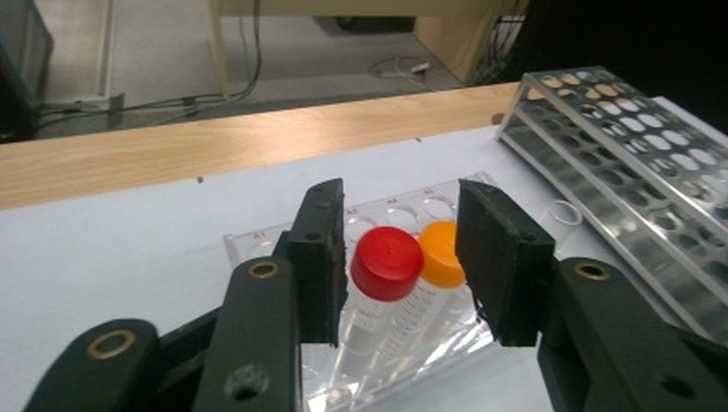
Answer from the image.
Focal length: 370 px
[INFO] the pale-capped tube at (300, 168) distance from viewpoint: Pale-capped tube not visible
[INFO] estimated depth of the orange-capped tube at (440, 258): 0.12 m
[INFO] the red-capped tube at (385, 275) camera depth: 0.10 m
